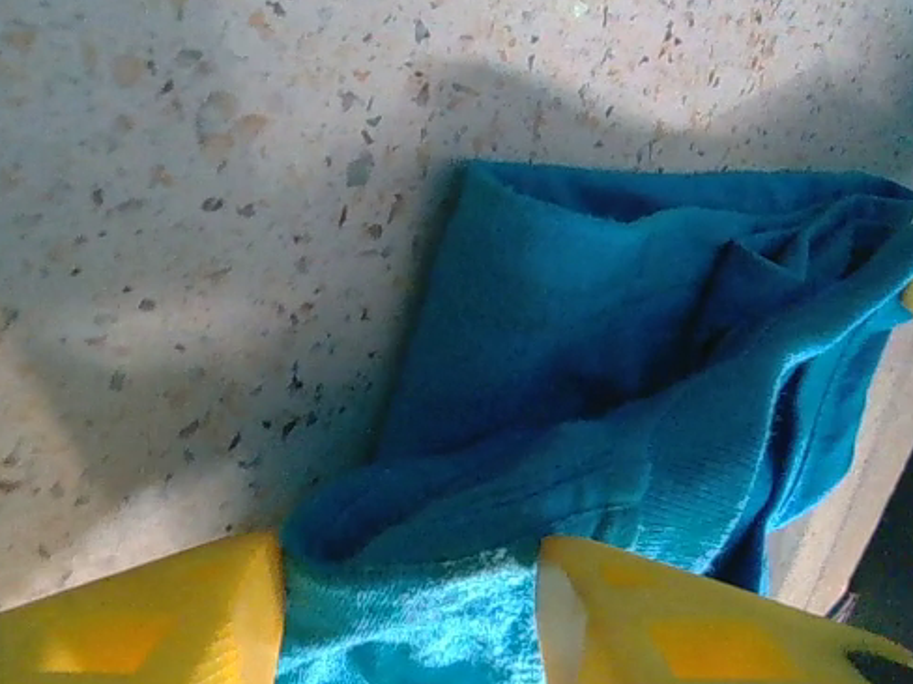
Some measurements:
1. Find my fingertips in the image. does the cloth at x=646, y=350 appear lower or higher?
Higher.
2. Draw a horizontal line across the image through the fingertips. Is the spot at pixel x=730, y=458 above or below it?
Above.
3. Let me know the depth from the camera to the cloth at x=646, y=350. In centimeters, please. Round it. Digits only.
15
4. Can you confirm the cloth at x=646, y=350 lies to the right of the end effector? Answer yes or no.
Yes.
